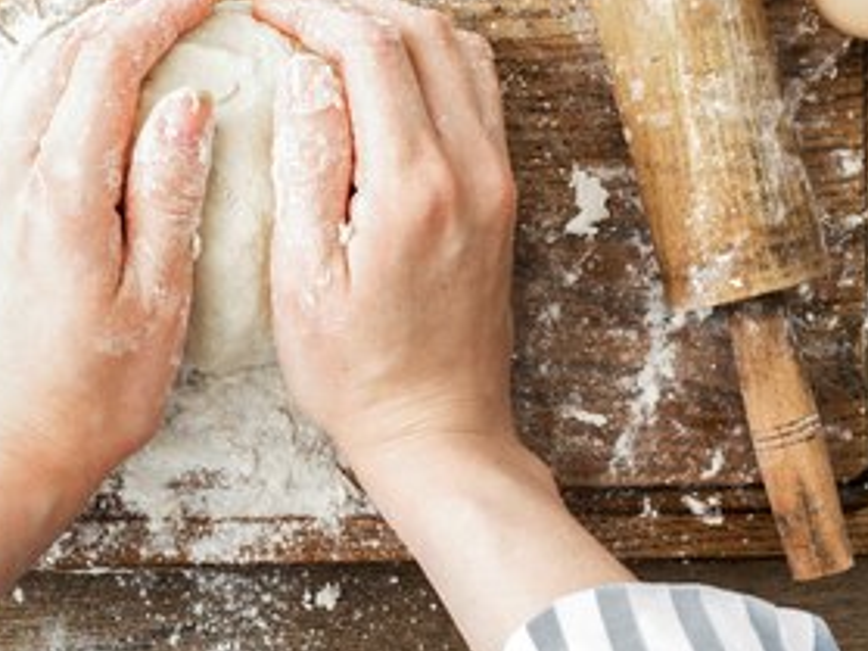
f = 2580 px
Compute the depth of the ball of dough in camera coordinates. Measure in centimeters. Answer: 74.1 cm
